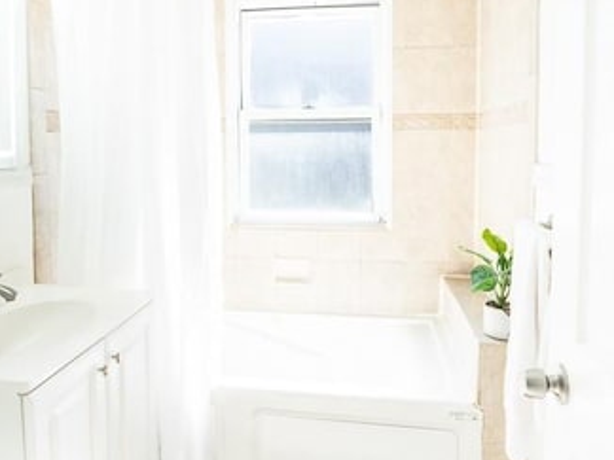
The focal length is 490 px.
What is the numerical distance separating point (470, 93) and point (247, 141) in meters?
1.21

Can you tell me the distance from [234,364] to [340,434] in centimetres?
75

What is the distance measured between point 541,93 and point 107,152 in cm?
152

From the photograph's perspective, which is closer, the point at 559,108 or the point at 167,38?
the point at 559,108

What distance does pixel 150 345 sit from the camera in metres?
1.72

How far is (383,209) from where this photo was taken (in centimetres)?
267

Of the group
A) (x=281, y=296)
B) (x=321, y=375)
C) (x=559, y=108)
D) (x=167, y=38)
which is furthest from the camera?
(x=281, y=296)

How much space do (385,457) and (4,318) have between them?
132 centimetres

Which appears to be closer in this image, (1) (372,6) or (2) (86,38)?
(2) (86,38)

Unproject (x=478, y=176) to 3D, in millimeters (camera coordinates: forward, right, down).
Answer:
(2484, 851, -281)

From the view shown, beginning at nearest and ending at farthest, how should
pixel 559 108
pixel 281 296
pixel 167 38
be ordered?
1. pixel 559 108
2. pixel 167 38
3. pixel 281 296

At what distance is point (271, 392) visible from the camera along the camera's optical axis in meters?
1.80

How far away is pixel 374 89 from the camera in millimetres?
2567

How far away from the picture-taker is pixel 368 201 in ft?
8.94

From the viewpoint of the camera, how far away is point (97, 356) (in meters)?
1.35

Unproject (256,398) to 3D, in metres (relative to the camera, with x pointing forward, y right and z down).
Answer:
(1.82, -0.18, 0.58)

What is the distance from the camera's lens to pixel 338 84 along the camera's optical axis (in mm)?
2629

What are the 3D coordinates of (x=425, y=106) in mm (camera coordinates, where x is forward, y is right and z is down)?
(2497, 603, -646)

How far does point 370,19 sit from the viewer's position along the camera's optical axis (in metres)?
2.51

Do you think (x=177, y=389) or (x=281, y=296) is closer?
(x=177, y=389)

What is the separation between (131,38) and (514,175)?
1513 millimetres

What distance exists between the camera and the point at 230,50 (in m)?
2.55

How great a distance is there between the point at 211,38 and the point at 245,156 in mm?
1066
